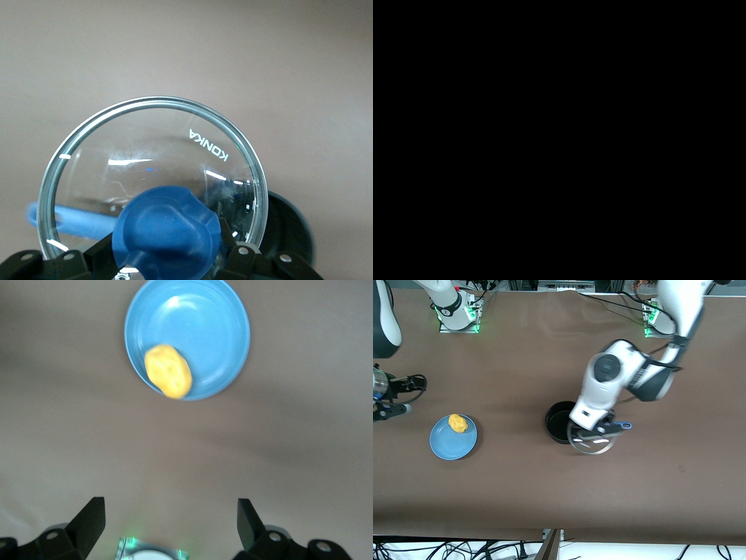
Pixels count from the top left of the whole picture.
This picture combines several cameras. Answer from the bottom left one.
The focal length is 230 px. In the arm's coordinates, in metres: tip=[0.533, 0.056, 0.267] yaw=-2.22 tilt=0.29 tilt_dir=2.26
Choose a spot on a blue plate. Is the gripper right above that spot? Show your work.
Blue plate: at (212, 330)
Where the gripper would land: (189, 397)
Gap right in the image ~ 0.037 m
Gap up in the image ~ 0.111 m
Image right, in the arm's axes = (cos(yaw), sin(yaw)) = (cos(-2.22), sin(-2.22)) = (-0.605, -0.797)
Image up, in the arm's axes = (-sin(yaw), cos(yaw)) = (0.797, -0.605)
Move = gap right * image right + gap up * image up = 0.037 * (-0.605, -0.797) + 0.111 * (0.797, -0.605) = (0.066, -0.097) m
Target = tip + move = (0.533, 0.056) + (0.066, -0.097) = (0.599, -0.041) m
Distance to move = sqrt(0.066**2 + (-0.097)**2) = 0.117 m
Lined up (within 0.02 m)? 0.117 >= 0.02, so no
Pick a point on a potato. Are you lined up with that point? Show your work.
Potato: at (168, 371)
Where the gripper would land: (189, 397)
Gap right in the image ~ -0.031 m
Gap up in the image ~ 0.053 m
Image right, in the arm's axes = (cos(yaw), sin(yaw)) = (cos(-2.22), sin(-2.22)) = (-0.605, -0.797)
Image up, in the arm's axes = (-sin(yaw), cos(yaw)) = (0.797, -0.605)
Move = gap right * image right + gap up * image up = -0.031 * (-0.605, -0.797) + 0.053 * (0.797, -0.605) = (0.061, -0.007) m
Target = tip + move = (0.533, 0.056) + (0.061, -0.007) = (0.594, 0.049) m
Distance to move = sqrt(0.061**2 + (-0.007)**2) = 0.061 m
Lined up (within 0.02 m)? 0.061 >= 0.02, so no
